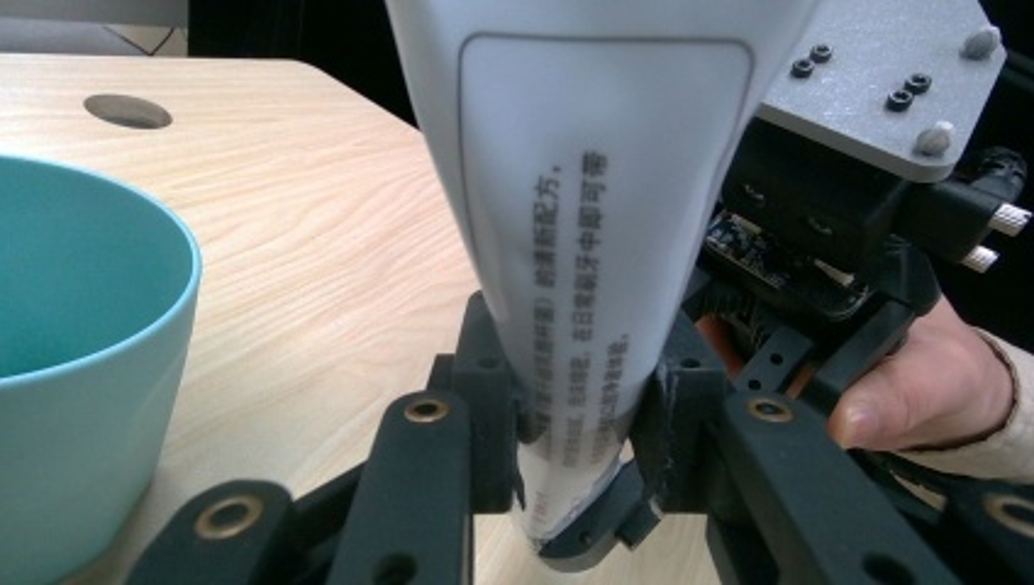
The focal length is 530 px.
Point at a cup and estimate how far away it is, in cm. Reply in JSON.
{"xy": [98, 249], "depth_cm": 16.5}
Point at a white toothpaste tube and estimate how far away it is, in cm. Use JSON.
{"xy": [586, 98], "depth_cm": 5.1}
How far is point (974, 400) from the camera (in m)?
0.17
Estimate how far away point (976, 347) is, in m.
0.17
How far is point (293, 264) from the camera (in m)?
0.32
